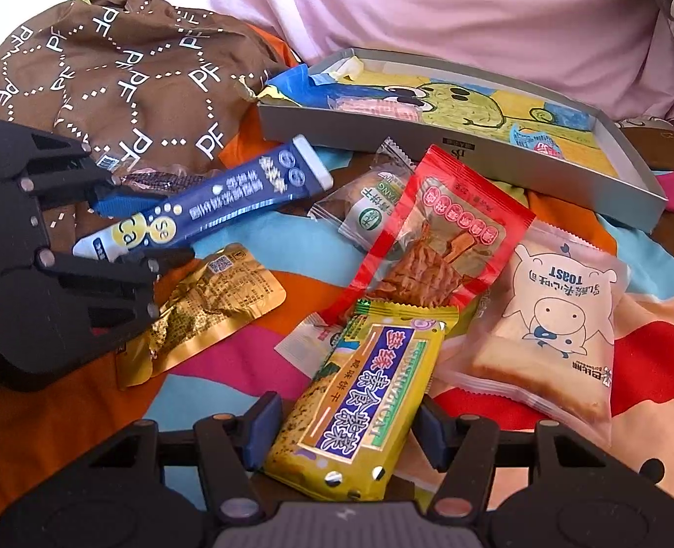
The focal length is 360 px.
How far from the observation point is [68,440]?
113mm

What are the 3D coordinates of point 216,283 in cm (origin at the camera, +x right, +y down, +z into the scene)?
(-7.0, 0.4, 20.5)

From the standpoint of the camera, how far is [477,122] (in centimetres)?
34.0

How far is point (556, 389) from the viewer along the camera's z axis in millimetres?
149

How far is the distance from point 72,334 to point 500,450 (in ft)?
0.47

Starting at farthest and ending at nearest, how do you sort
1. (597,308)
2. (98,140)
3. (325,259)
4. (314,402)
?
(98,140), (325,259), (597,308), (314,402)

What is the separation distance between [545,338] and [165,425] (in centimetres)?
19.5

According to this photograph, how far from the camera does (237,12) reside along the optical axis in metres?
0.42

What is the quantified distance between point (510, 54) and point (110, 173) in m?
0.49

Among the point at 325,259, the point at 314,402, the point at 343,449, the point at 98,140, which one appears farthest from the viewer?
the point at 98,140

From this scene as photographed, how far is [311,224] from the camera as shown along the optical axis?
0.770ft

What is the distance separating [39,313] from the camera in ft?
0.32

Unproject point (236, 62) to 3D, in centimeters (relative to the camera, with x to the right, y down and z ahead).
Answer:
(-10.2, -21.6, 31.5)

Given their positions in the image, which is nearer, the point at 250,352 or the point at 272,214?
the point at 250,352

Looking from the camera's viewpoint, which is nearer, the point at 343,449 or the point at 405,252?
the point at 343,449

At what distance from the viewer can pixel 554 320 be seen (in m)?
0.18

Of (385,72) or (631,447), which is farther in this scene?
(385,72)

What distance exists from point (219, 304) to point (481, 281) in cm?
15.2

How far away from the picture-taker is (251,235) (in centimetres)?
23.2

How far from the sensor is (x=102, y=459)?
0.06 meters

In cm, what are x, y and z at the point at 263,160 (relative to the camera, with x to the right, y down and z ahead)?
(-4.9, -7.7, 23.6)

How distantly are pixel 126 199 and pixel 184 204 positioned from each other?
39 mm

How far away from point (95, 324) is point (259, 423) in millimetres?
80
